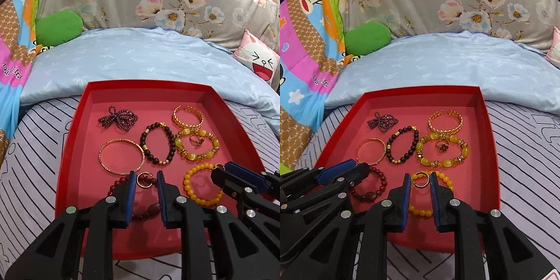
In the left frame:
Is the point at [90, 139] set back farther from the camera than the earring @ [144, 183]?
yes
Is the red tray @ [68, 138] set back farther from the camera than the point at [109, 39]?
no
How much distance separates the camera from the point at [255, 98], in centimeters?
The depth of the point at [255, 98] is 28.0 cm.
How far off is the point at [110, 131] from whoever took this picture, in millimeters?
The range from the camera to the point at [110, 131] is 199 mm.
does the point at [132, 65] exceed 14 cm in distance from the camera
yes
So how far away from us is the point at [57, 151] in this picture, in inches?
In this image, the depth of the point at [57, 151] is roughly 6.8 in.
